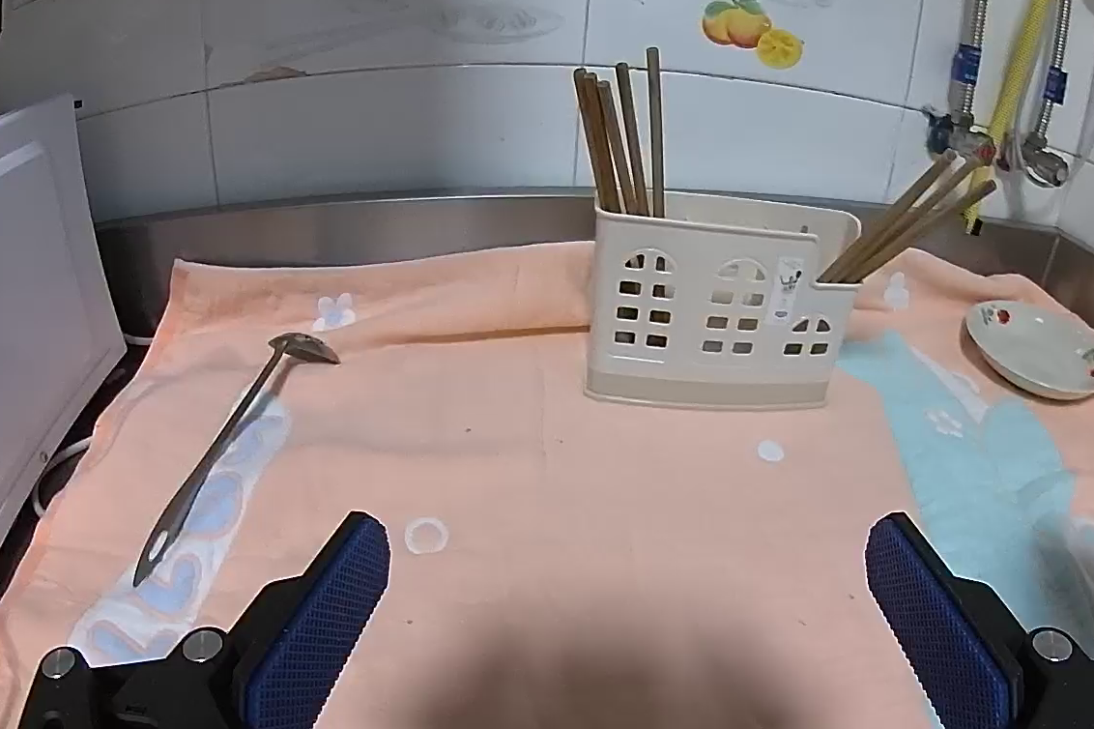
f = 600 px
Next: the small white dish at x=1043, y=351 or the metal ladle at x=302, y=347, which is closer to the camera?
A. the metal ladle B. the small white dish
A
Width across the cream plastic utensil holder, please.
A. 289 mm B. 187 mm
B
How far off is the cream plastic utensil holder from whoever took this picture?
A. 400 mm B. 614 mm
A
